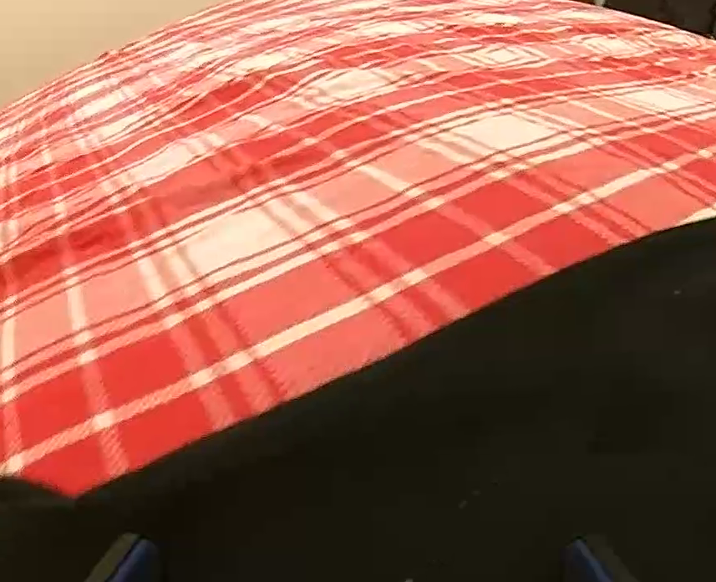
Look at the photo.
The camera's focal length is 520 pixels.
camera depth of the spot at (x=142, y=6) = 1785mm.
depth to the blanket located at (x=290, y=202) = 260mm.
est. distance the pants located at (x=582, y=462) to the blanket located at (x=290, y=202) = 192mm.
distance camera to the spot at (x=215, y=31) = 870mm.
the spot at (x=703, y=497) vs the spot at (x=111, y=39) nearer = The spot at (x=703, y=497).
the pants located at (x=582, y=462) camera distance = 117mm.
